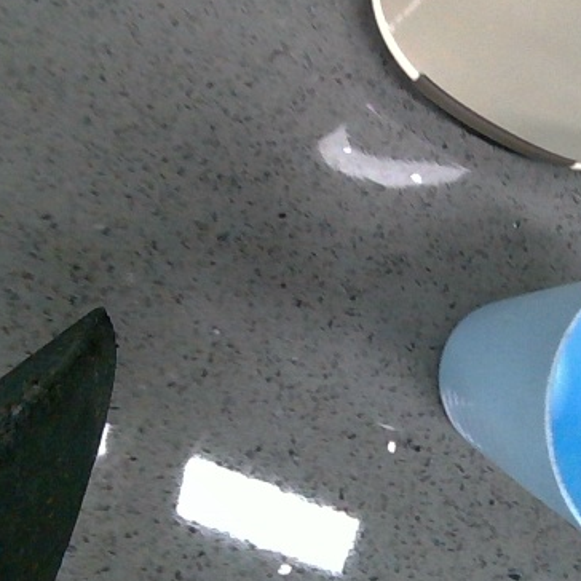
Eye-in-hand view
(1) What lateral offset do the fingertips have to make up to be aligned with the cup located at (x=546, y=387)?
Solution: 4.9 centimeters to the right
(2) With 5.3 centimeters more along my pointing direction, would I still be short of the cup located at (x=546, y=387)? (Y/N)
Solution: N
